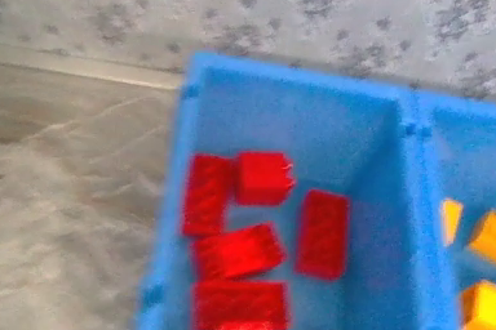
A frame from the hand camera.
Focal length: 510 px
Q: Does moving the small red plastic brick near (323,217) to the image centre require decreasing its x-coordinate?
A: yes
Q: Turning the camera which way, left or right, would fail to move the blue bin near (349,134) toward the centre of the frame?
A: left
